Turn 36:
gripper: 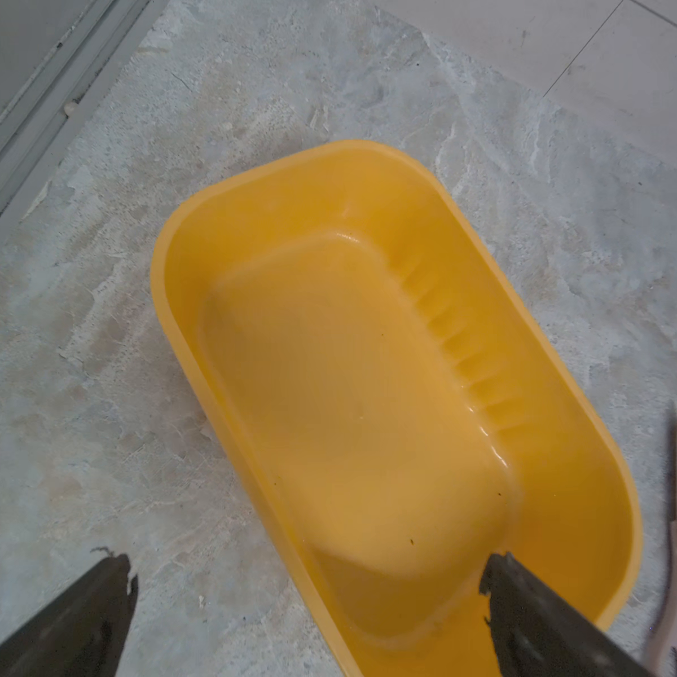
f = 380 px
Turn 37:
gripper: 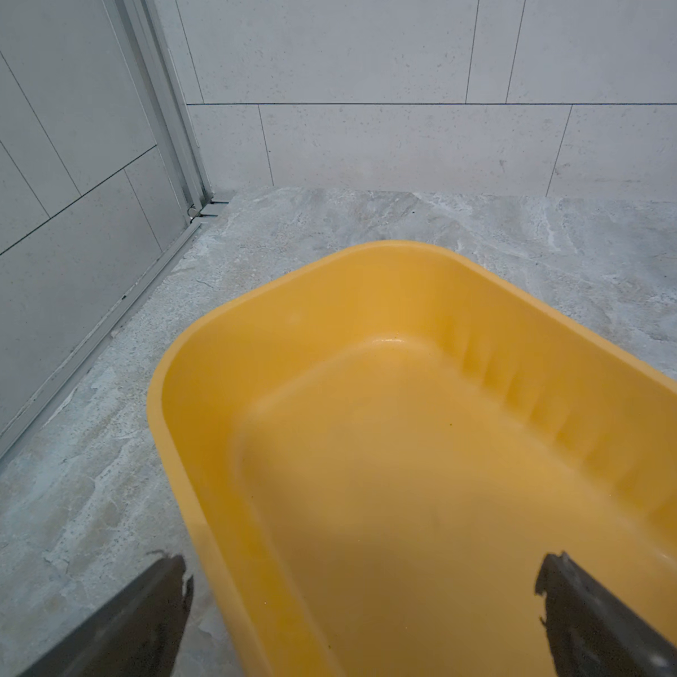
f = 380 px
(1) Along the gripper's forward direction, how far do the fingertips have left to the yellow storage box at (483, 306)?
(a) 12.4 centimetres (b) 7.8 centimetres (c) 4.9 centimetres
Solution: (a)
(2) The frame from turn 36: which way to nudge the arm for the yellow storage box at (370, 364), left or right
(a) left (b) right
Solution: (b)
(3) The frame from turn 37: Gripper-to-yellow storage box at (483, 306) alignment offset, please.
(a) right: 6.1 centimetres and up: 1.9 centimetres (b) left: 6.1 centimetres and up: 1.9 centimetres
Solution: (a)
